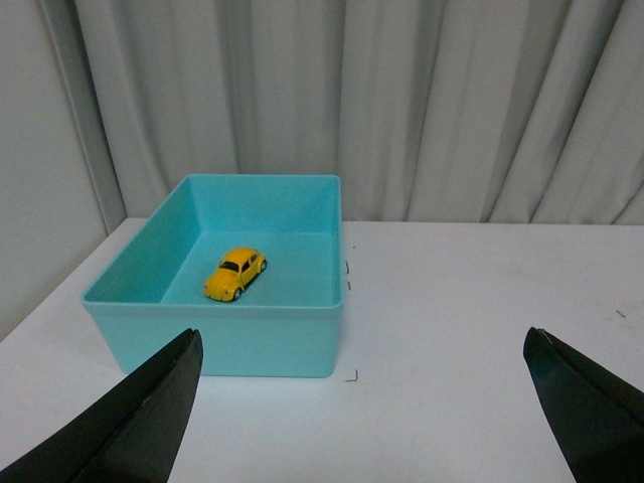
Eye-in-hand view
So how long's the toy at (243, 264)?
8.5 cm
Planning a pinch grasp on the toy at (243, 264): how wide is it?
4.8 cm
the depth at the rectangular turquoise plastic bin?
52.4 cm
